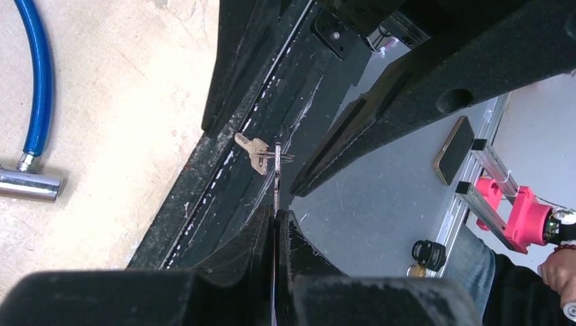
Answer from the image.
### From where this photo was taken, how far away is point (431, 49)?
roughly 8.0 cm

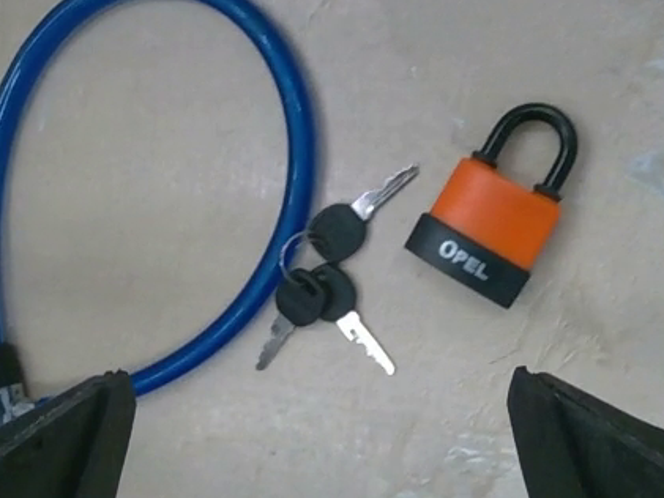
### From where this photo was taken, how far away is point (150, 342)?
roughly 32.6 cm

